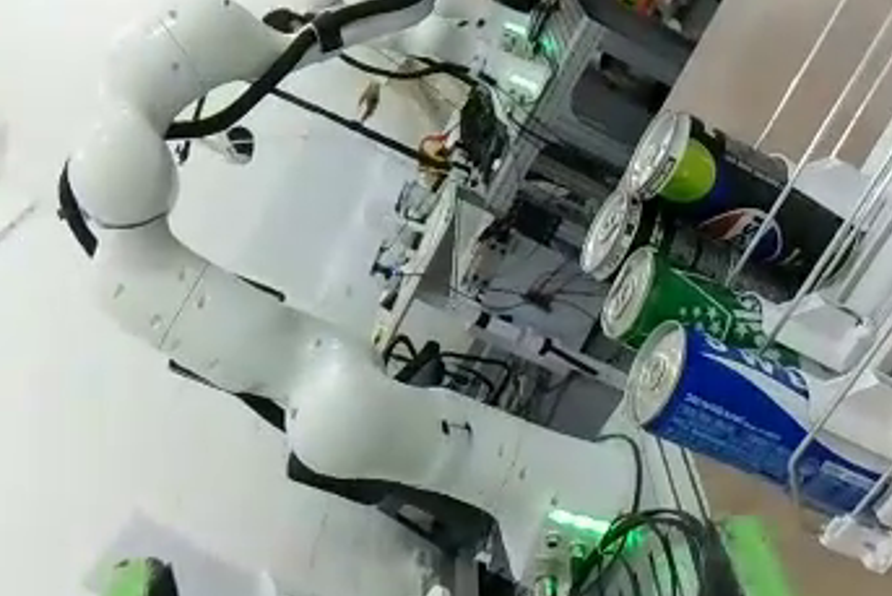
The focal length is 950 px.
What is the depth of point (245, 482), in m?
3.43
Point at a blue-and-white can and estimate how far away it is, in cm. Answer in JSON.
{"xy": [708, 396], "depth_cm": 40.2}
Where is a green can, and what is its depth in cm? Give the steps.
Position in the image: (651, 292)
Endpoints: (607, 298), (758, 298)
Apparent size = 758 − 607 = 151 px
Real size ≈ 8.2 cm
Depth = focal length × real size / apparent size = 950 × 8.2 / 151 = 51.6 cm
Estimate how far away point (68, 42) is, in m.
3.66
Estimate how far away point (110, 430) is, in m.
3.19
